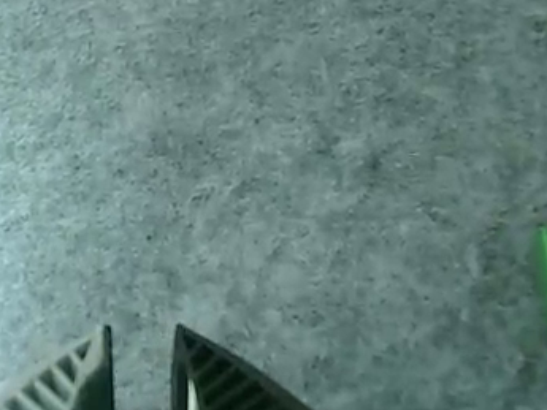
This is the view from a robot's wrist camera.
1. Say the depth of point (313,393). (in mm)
Around 185 millimetres.
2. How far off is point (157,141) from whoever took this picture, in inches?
Roughly 9.2 inches from the viewpoint.
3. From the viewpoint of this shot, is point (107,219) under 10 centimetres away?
no
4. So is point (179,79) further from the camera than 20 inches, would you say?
no
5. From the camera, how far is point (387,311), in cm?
Point (387,311) sits about 19.4 centimetres away.
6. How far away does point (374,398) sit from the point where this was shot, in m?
Looks like 0.183 metres.
